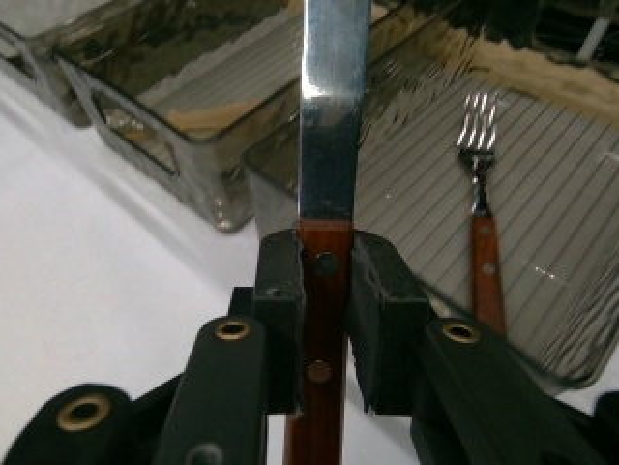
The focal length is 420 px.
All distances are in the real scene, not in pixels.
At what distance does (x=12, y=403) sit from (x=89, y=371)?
1.57 inches

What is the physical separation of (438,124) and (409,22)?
0.074 metres

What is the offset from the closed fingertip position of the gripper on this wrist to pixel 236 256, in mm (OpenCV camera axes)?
(-45, 8, 138)

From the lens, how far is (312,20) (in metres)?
0.083

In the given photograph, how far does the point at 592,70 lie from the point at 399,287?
0.318 metres

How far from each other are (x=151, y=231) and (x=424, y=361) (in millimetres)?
229

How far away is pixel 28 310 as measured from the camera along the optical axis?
0.762ft

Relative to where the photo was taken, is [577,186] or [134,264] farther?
[577,186]

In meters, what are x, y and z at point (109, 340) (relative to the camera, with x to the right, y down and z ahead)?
(-0.109, 0.058, 0.220)

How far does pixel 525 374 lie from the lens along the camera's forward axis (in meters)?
0.060

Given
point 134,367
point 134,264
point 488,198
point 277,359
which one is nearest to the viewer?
point 277,359

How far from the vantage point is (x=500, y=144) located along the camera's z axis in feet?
0.994

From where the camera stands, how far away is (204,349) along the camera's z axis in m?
0.062

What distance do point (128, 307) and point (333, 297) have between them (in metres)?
0.179

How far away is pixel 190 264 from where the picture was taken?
0.248 metres

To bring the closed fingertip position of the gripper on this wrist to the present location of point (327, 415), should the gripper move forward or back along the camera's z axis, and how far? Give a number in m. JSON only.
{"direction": "back", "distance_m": 0.019}

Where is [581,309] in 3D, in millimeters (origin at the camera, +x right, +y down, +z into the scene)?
(137, 39, 221)

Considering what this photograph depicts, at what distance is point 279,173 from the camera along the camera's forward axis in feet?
0.724

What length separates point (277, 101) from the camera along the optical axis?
0.729 ft

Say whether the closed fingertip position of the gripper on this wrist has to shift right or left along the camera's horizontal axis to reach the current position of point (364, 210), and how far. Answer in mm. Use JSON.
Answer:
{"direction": "right", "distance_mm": 33}

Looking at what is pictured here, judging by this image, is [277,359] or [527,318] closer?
[277,359]

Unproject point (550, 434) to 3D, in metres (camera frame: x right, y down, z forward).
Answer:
(0.027, 0.023, 0.050)

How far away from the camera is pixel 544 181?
282mm

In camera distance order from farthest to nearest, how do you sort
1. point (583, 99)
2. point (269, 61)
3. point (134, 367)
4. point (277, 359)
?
point (269, 61), point (583, 99), point (134, 367), point (277, 359)

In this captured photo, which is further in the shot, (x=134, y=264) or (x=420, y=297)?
(x=134, y=264)

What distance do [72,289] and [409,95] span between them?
251mm

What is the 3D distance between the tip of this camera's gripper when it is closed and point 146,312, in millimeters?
154
